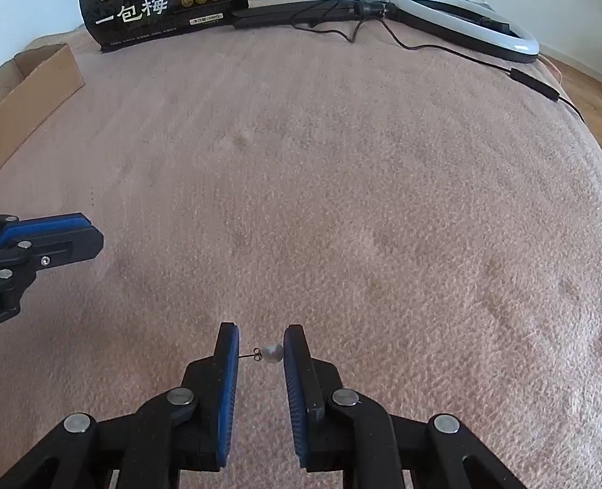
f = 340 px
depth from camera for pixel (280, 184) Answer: approximately 212 mm
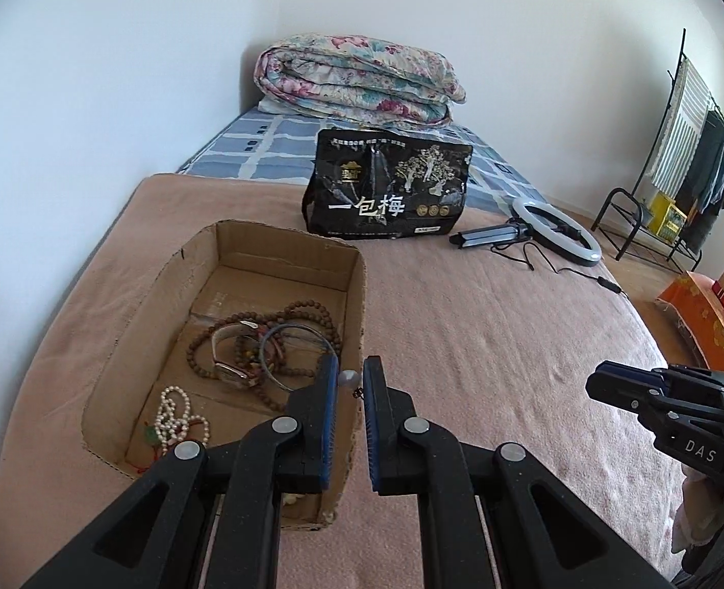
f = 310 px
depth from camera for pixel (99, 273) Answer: approximately 286 mm
